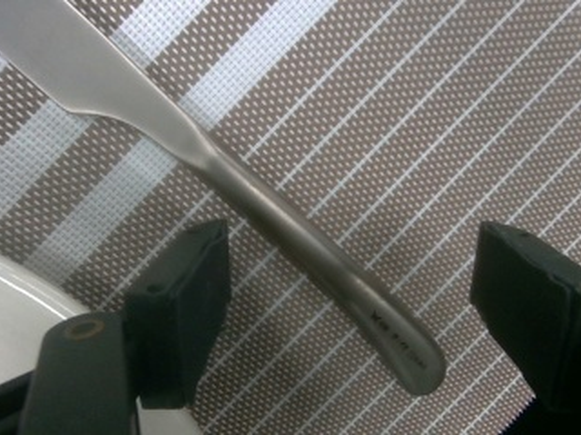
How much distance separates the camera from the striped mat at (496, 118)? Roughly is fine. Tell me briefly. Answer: About 13 centimetres.
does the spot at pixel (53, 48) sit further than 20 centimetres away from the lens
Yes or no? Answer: No.
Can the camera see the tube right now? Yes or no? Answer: No.
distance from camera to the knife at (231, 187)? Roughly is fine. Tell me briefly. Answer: 12 centimetres from the camera.
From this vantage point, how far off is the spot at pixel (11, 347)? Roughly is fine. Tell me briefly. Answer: 11 centimetres.
